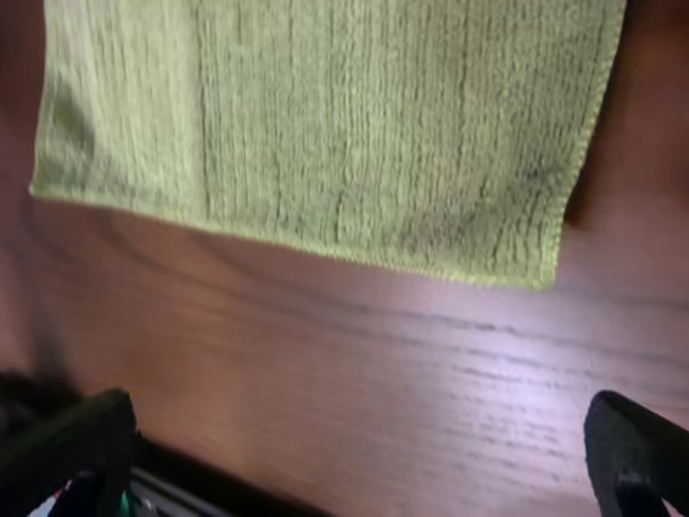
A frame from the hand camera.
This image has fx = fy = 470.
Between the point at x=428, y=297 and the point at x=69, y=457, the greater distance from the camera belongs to the point at x=428, y=297.
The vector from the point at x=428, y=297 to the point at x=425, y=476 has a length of 80 mm.
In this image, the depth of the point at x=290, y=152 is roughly 200 mm.
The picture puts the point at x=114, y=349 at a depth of 329 mm.
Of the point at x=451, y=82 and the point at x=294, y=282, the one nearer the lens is the point at x=451, y=82.
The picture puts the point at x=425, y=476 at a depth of 198 mm.
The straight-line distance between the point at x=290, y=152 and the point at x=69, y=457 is 148 mm.
